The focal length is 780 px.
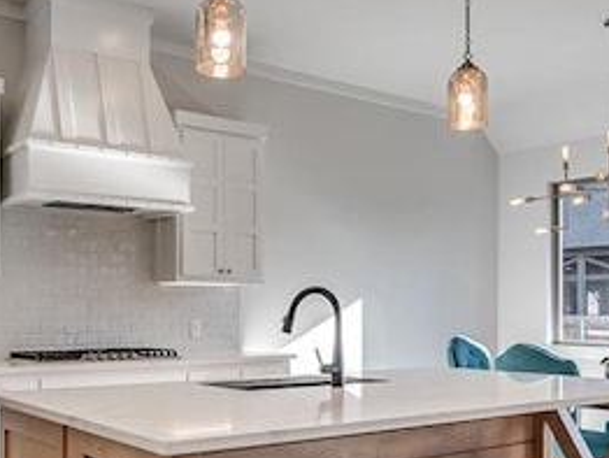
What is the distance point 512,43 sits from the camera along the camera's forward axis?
5506 mm

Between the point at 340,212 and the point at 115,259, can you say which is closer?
the point at 115,259

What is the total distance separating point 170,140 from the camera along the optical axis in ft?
15.2

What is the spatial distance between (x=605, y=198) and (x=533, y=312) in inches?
45.6

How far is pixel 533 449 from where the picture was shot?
3313 millimetres

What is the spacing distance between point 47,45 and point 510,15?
9.00ft

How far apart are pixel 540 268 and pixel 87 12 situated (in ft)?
15.0

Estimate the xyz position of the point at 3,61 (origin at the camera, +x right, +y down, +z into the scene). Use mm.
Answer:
(-1776, -972, 4598)

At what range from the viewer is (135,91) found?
15.2 feet

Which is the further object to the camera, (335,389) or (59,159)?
(59,159)

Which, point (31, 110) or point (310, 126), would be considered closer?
point (31, 110)

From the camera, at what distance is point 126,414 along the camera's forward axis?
199cm

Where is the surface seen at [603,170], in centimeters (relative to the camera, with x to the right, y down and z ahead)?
(246, -45, 679)

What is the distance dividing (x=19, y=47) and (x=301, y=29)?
1.74 meters

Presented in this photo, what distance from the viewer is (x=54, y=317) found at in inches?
182

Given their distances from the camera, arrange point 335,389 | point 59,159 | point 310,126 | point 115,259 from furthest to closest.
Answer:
point 310,126, point 115,259, point 59,159, point 335,389

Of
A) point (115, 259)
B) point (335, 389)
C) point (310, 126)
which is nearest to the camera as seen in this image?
point (335, 389)

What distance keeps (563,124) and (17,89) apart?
4.56 meters

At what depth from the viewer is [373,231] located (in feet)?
21.2

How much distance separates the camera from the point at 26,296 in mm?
4526

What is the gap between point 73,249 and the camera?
186 inches

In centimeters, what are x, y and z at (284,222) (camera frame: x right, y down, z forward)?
(-16, -4, 588)

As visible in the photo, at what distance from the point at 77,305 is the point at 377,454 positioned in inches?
102
